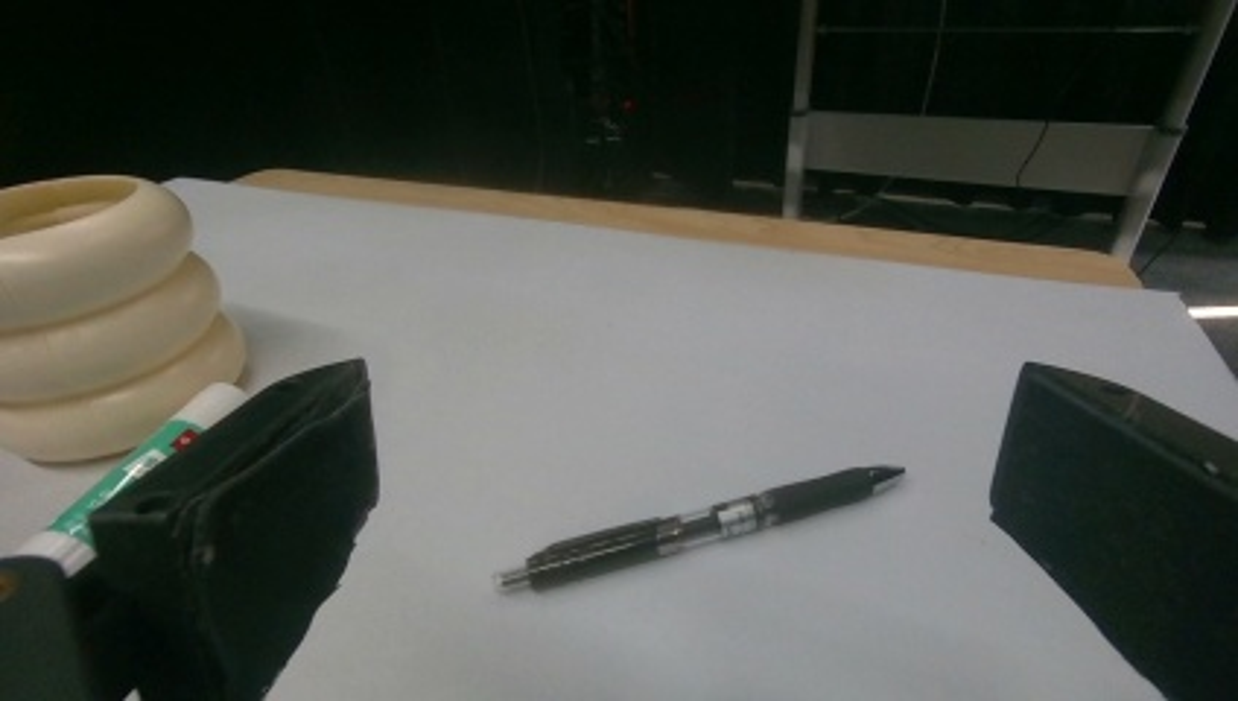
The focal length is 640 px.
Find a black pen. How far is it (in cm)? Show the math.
Position in the image: (702, 530)
Endpoints: (497, 580), (902, 470)
Size in pixels = √((902 - 497)² + (580 - 470)²) = 420 px
Actual size ≈ 14.7 cm
Depth = focal length × actual size / size in pixels = 640 × 14.7 / 420 = 22.4 cm
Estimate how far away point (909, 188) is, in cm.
194.5
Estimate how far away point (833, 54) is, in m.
1.66
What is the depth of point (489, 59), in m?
1.48
